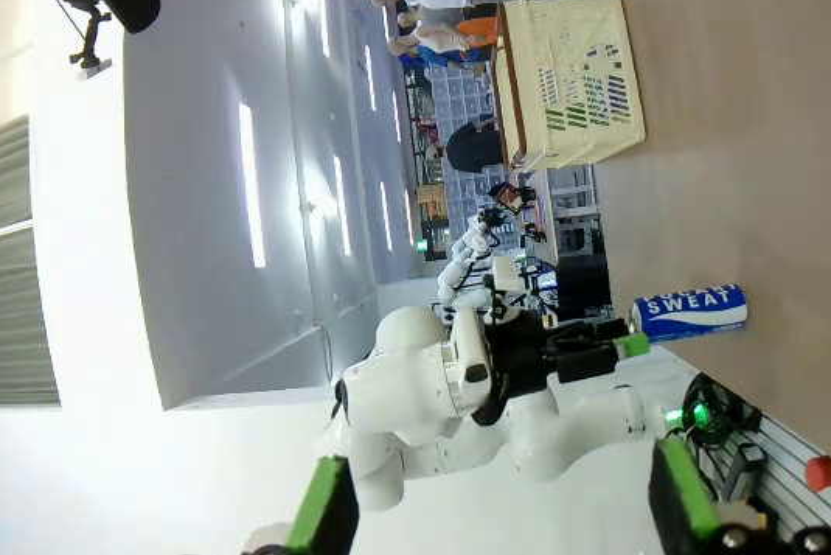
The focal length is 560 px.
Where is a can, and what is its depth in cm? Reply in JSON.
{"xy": [691, 310], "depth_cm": 55.7}
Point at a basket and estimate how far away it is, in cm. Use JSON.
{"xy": [569, 83], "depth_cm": 80.8}
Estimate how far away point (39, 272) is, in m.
2.25
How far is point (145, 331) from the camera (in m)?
2.25
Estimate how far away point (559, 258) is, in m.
3.43
